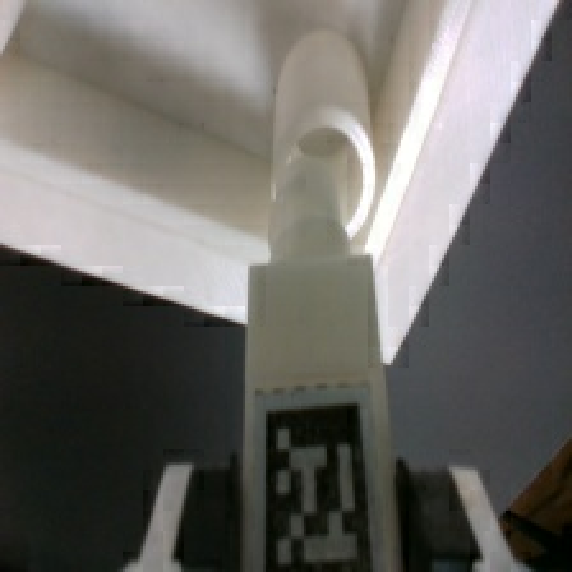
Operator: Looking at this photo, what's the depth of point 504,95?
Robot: about 11.3cm
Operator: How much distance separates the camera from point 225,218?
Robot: about 13.4cm
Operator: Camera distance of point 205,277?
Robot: about 14.3cm
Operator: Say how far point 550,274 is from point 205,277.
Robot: about 15.4cm
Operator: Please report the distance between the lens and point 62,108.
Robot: about 13.1cm
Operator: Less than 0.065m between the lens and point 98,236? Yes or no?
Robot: no
